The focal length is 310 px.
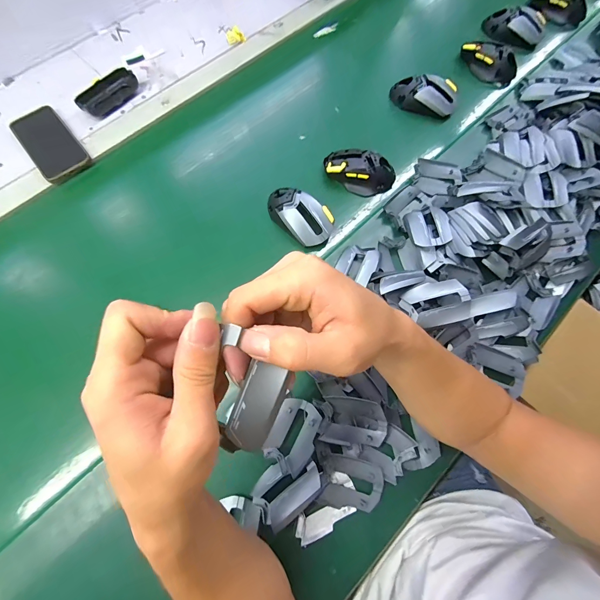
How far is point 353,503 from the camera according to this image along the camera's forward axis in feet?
1.20

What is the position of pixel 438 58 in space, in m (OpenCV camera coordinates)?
(0.450, -0.788, 1.022)

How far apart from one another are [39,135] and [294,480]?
0.67 meters

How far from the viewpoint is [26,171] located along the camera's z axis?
51.4cm

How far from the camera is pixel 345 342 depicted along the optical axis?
0.17 meters

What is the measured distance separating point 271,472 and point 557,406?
46.5 cm

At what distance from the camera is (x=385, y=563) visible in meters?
0.40

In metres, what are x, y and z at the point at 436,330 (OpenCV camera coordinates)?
(0.174, 0.039, 0.399)

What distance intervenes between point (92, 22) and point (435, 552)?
3.544ft

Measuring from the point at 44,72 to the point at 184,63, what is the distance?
269mm

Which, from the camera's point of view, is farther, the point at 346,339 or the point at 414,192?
the point at 414,192

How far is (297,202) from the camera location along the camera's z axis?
46.7cm

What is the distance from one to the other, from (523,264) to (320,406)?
1.140 feet

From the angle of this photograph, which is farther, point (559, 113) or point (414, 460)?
point (559, 113)

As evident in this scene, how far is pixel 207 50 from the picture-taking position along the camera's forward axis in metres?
0.62

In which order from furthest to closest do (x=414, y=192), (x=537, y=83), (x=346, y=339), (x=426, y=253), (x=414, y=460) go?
(x=537, y=83)
(x=414, y=192)
(x=426, y=253)
(x=414, y=460)
(x=346, y=339)

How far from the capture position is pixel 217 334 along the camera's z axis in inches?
6.59

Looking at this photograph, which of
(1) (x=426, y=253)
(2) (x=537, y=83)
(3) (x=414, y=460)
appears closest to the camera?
(3) (x=414, y=460)

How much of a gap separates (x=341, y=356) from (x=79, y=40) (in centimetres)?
85.7

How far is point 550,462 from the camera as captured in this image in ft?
0.83

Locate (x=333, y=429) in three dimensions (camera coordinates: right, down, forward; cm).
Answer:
(4.1, 15.9, 38.6)

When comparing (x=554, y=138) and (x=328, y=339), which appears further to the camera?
(x=554, y=138)

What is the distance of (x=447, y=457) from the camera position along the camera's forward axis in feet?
1.22
